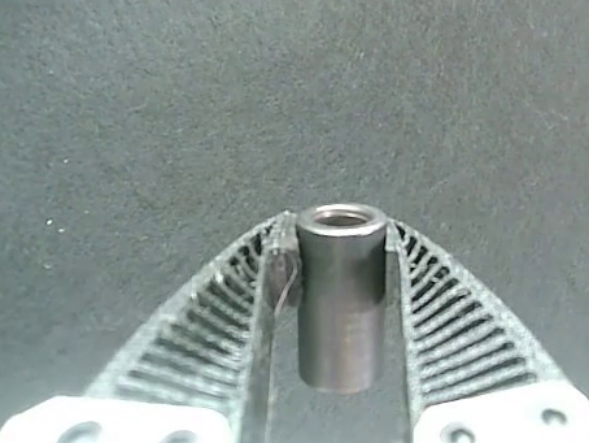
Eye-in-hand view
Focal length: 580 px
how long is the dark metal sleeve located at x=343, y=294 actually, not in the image 1.6in
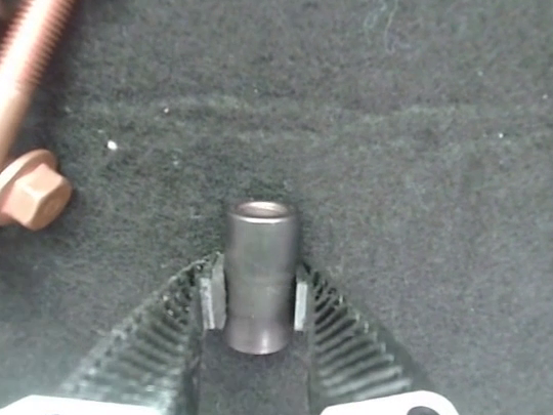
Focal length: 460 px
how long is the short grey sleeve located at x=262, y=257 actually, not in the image 1.5in
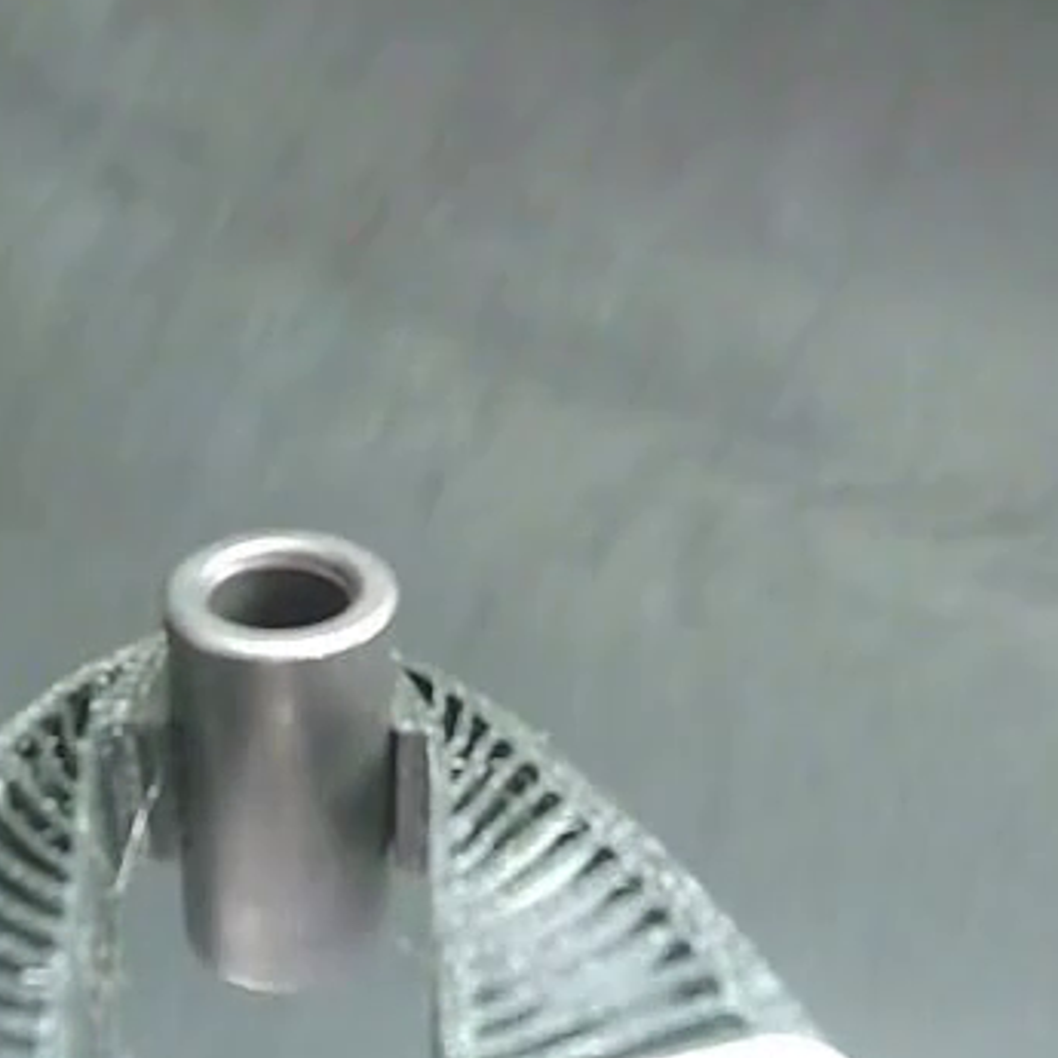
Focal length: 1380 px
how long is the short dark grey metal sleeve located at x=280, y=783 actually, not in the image 1.7in
